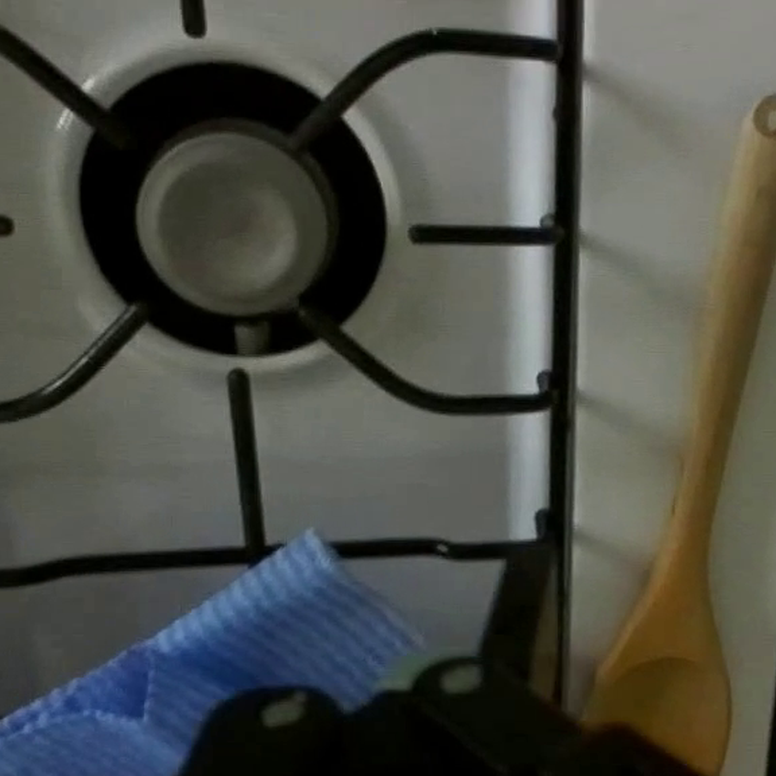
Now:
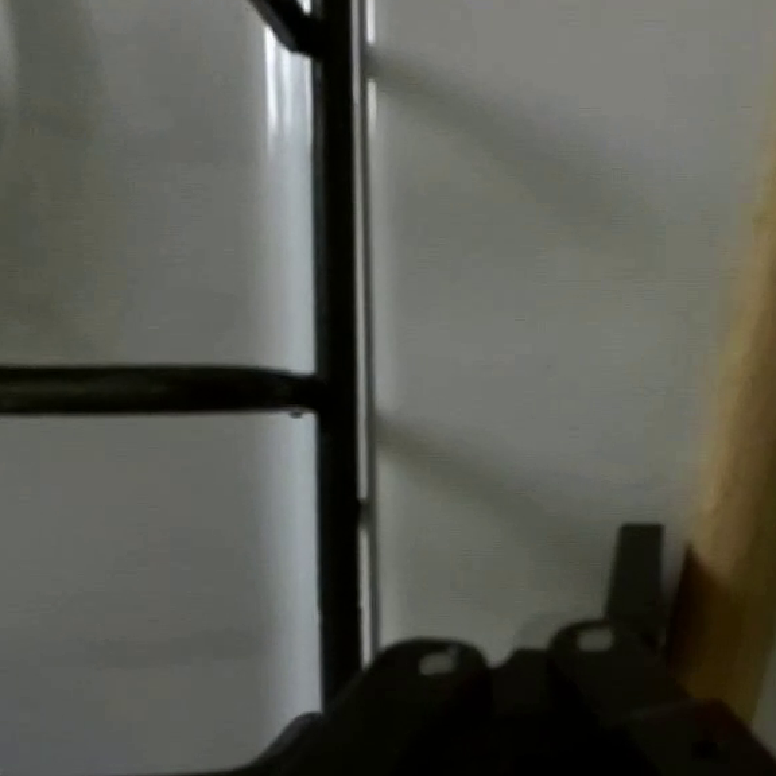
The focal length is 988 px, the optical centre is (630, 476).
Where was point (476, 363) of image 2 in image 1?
[620, 365]
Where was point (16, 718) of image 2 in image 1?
[400, 504]
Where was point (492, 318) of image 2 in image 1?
[628, 346]
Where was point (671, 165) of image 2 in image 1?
[709, 278]
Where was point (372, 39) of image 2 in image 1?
[582, 225]
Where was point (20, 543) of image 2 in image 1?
[401, 429]
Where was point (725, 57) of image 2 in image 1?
[737, 229]
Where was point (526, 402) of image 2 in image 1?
[640, 382]
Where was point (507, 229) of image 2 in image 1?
[636, 308]
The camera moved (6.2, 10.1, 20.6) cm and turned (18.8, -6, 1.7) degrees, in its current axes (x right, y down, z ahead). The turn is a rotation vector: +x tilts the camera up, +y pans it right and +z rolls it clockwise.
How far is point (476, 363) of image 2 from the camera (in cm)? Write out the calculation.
Same point in image 1: (620, 365)
Lens distortion: small
Corrected for the turn = (620, 365) rotated by (-18.8, 6, -1.7) degrees = (727, 692)
Disparity in y = 692 − 363 = 329 px
Pixels from centre = 692 − 476 = 216 px
Depth = (focal length × move down − pixels from centre × move ahead) ÷ disparity = (988 × 10.1 − 216 × 20.6) ÷ 329 = (9978.8 − 4449.6) ÷ 329 = 5529.2 ÷ 329 = 16.8 cm
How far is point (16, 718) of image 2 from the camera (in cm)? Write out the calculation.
Same point in image 1: (400, 504)
Lens distortion: small
Corrected for the turn = (400, 504) rotated by (-18.8, 6, -1.7) degrees = (502, 846)
Disparity in x = 502 − 16 = 486 px
Pixels from centre = 502 − 630 = -128 px
Depth = (focal length × move right − pixels from centre × move ahead) ÷ disparity = (988 × 6.2 − (-128) × 20.6) ÷ 486 = (6125.6 − (-2636.8)) ÷ 486 = 8762.4 ÷ 486 = 18.0 cm
